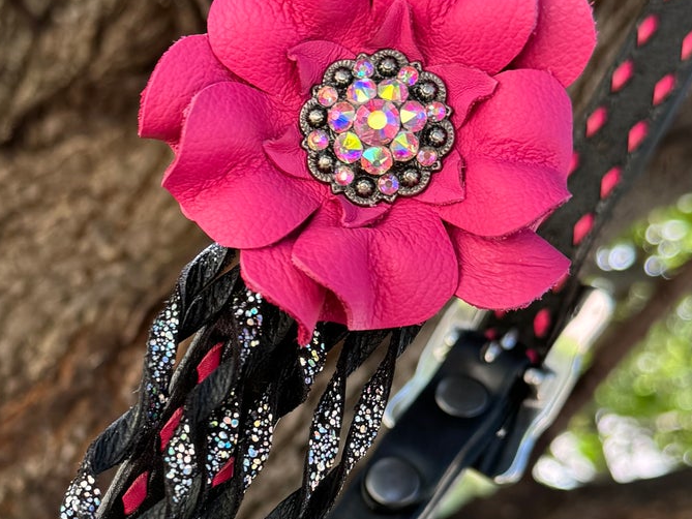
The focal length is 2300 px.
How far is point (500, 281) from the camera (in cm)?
40.3
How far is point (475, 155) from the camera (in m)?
0.405
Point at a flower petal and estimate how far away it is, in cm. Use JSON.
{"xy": [287, 9], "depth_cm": 40.5}
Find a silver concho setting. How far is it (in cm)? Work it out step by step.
Location: (377, 127)
Edges: (314, 179), (439, 77)
Size in pixels = √((439 - 314)² + (179 - 77)²) = 161 px
Physical size ≈ 2.8 cm
Depth = focal length × physical size / size in pixels = 2300 × 2.8 / 161 = 40.0 cm
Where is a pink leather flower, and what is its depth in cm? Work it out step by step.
Location: (379, 115)
Edges: (148, 91), (570, 139)
Size in pixels = √((570 - 148)² + (139 - 91)²) = 425 px
Physical size ≈ 7.4 cm
Depth = focal length × physical size / size in pixels = 2300 × 7.4 / 425 = 40.0 cm
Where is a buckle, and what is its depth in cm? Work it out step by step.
Location: (550, 386)
Edges: (497, 484), (602, 291)
Size in pixels = √((602 - 497)² + (484 - 291)²) = 220 px
Physical size ≈ 4.4 cm
Depth = focal length × physical size / size in pixels = 2300 × 4.4 / 220 = 46.0 cm
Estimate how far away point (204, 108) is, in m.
0.398
